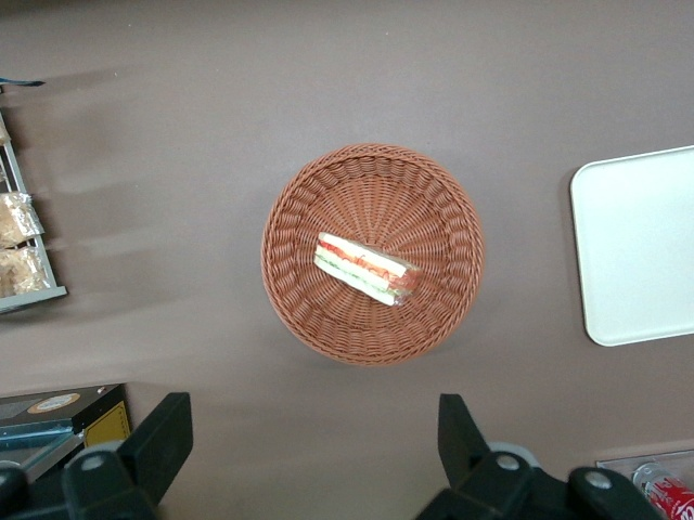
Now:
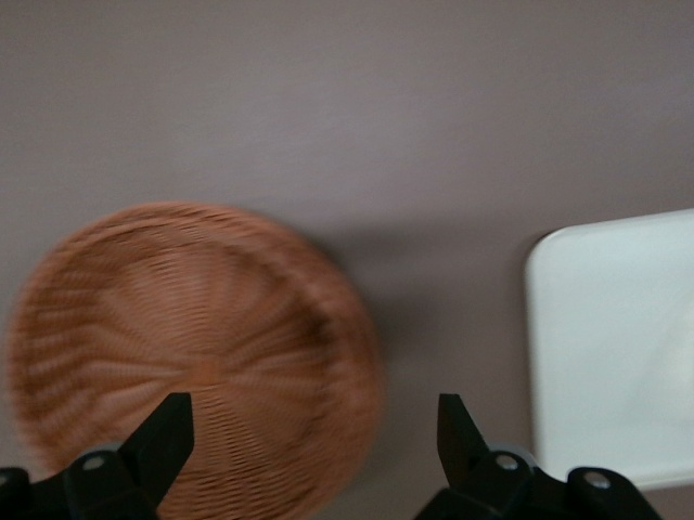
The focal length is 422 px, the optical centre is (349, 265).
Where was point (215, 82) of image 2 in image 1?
[383, 79]
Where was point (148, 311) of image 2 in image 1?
[336, 216]
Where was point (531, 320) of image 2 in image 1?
[575, 226]
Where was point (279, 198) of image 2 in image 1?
[417, 148]
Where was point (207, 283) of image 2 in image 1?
[374, 198]
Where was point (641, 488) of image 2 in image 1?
[654, 347]
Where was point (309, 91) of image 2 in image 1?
[438, 84]
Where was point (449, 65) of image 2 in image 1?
[522, 68]
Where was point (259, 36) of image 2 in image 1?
[410, 53]
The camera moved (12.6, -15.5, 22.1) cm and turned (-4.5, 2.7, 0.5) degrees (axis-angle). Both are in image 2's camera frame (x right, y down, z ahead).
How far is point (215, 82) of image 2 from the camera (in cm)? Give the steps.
In image 1: (383, 79)
Lens distortion: small
Without the rotation = (383, 79) rotated by (4.5, -2.7, -0.5) degrees = (362, 38)
Shift in x = 362 - 215 = 147 px
Pixels from centre = 362 - 349 = 13 px
Depth = (focal length * move right - pixels from centre * move ahead) / shift = (422 * 12.6 - 13 * 22.1) / 147 = (5317.2 - 287.3) / 147 = 5029.9 / 147 = 34.2 cm
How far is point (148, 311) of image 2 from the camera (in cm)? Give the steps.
In image 1: (336, 216)
Lens distortion: small
Without the rotation = (336, 216) rotated by (4.5, -2.7, -0.5) degrees = (315, 182)
Shift in x = 315 - 148 = 167 px
Pixels from centre = 315 - 349 = -34 px
Depth = (focal length * move right - pixels from centre * move ahead) / shift = (422 * 12.6 - (-34) * 22.1) / 167 = (5317.2 - (-751.4)) / 167 = 6068.6 / 167 = 36.3 cm
